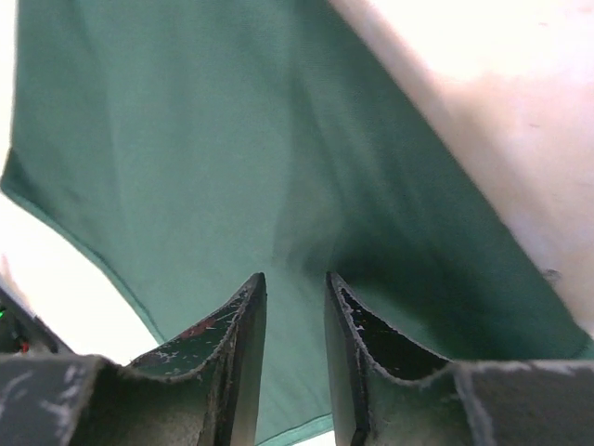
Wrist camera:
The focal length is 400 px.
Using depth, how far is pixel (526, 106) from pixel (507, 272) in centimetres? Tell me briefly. 4.6 centimeters
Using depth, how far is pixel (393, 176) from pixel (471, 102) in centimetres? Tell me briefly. 3.1 centimeters
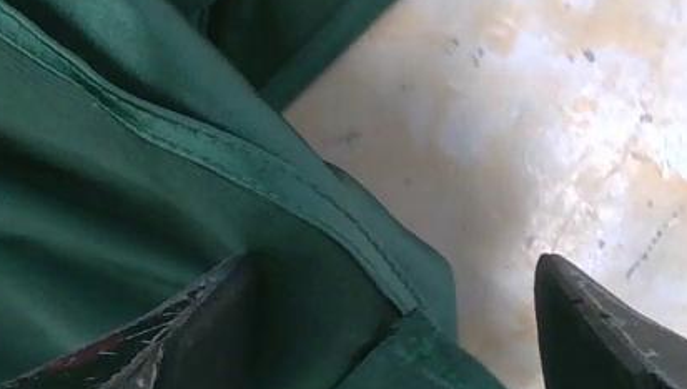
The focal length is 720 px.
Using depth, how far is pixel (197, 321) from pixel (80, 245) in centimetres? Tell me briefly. 5.9 centimeters
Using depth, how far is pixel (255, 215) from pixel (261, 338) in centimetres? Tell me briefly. 2.4 centimeters
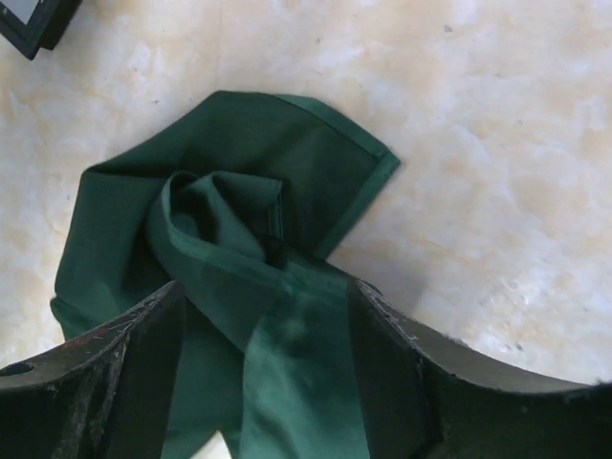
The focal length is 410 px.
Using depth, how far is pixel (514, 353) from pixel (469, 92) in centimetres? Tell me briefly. 13.1 centimeters
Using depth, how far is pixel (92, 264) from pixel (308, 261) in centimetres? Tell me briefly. 10.5 centimeters
